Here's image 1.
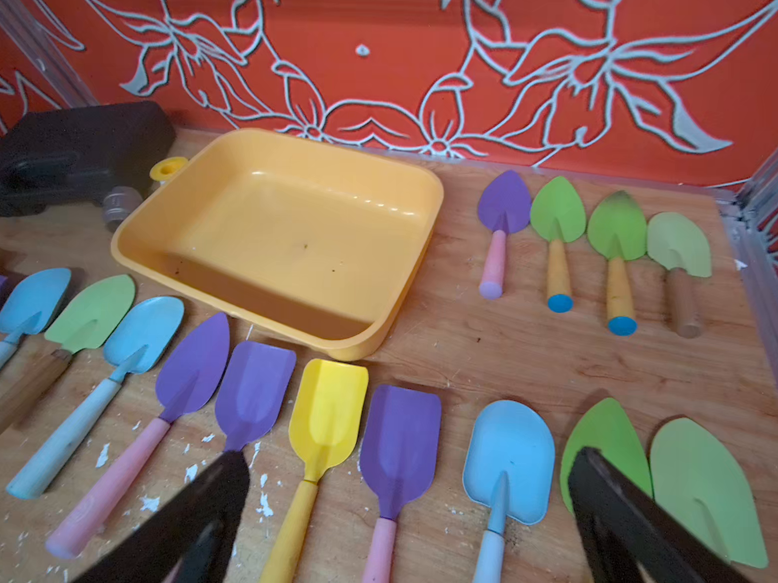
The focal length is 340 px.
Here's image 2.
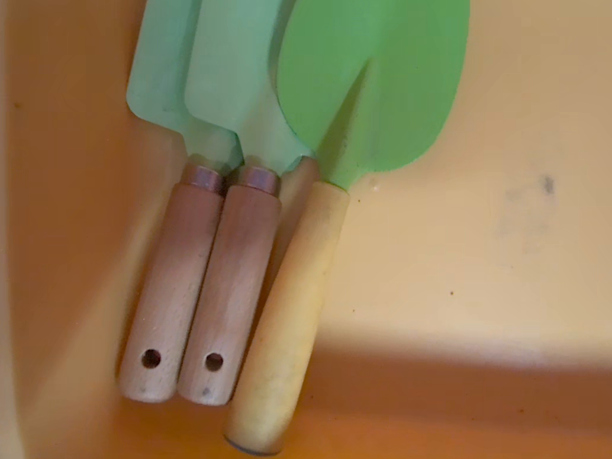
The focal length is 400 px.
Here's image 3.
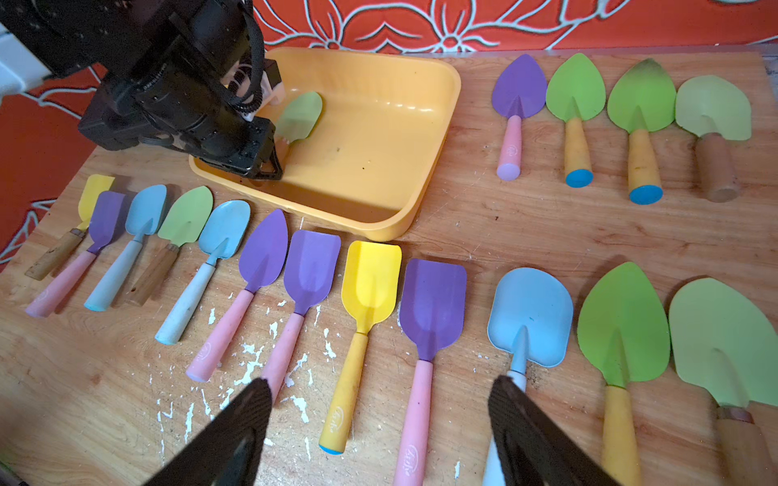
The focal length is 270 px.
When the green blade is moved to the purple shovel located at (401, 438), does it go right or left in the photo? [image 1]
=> left
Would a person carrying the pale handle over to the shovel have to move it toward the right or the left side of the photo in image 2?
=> right
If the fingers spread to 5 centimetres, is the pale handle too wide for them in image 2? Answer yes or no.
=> no
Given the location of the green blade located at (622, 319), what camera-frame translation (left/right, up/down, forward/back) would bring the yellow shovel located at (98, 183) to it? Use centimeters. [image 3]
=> right 75.6, down 16.7 and back 23.9
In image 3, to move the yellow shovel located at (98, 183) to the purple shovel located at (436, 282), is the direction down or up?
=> down
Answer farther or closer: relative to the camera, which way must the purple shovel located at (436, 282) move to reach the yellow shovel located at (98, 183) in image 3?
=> farther
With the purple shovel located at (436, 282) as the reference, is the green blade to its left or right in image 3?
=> right
